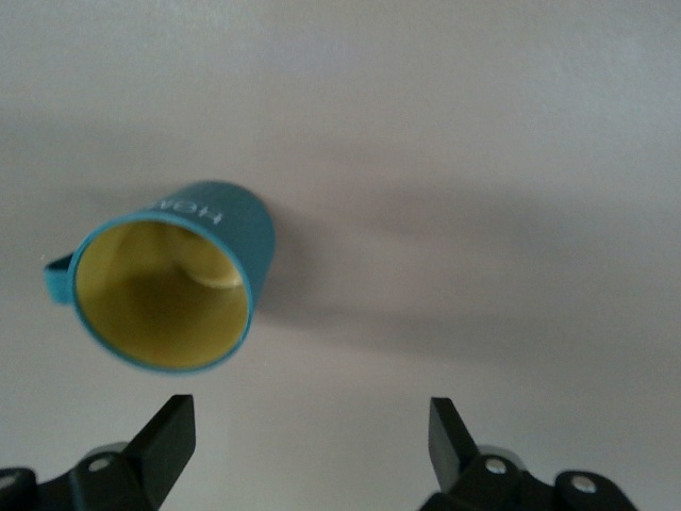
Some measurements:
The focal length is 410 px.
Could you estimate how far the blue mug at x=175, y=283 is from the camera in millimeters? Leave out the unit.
268
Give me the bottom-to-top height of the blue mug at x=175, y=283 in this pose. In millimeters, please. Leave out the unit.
88
